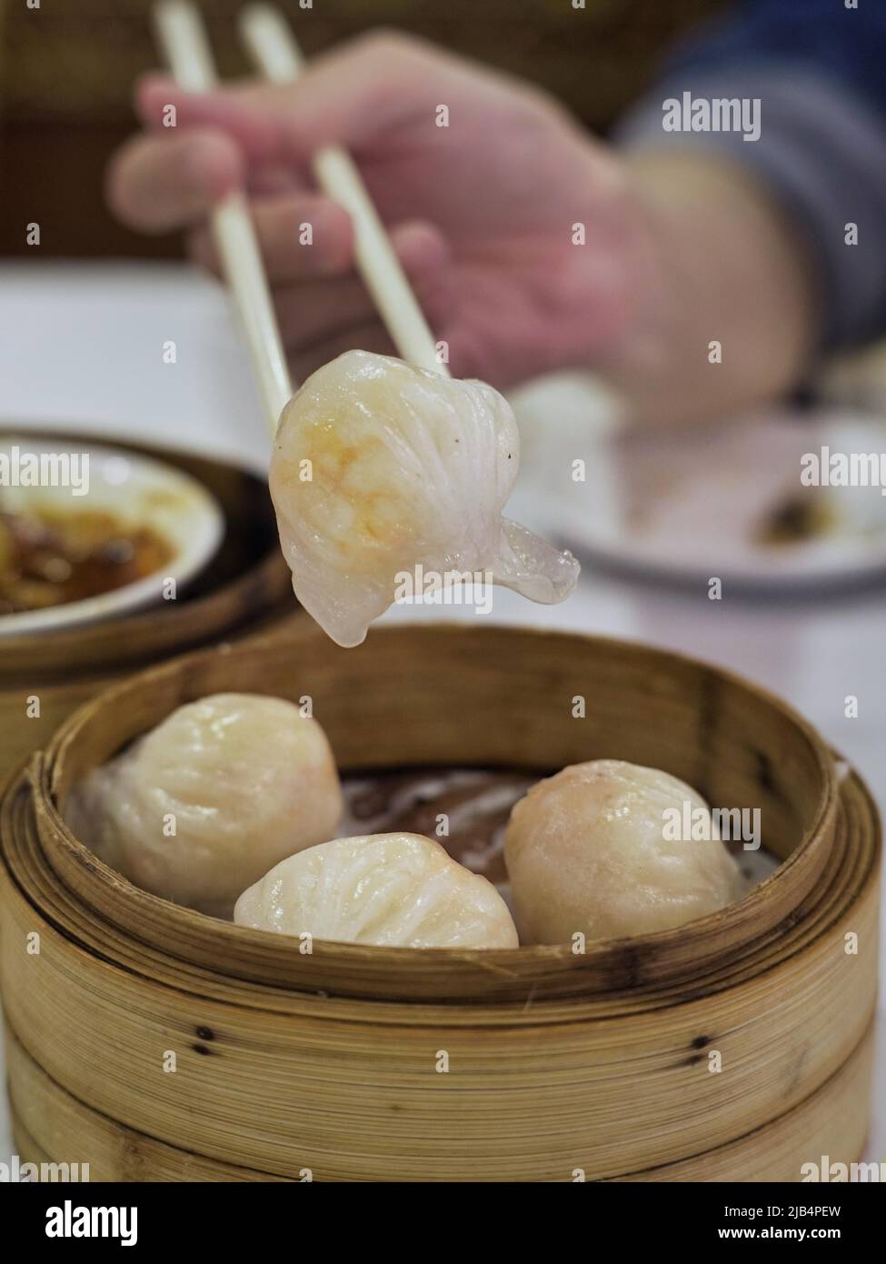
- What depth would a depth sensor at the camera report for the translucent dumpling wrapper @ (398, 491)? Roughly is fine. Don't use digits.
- three hundred ninety-nine millimetres
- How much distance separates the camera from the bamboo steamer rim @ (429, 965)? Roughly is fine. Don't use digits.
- three hundred seventy-one millimetres
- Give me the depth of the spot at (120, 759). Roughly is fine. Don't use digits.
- four hundred seventy millimetres
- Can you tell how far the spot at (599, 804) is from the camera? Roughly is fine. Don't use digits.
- four hundred thirty-five millimetres
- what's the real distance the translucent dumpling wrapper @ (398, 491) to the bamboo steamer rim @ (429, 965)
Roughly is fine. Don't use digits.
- eighty-four millimetres
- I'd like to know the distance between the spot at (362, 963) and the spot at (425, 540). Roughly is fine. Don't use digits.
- seventy-seven millimetres
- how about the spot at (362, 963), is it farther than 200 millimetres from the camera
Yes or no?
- yes
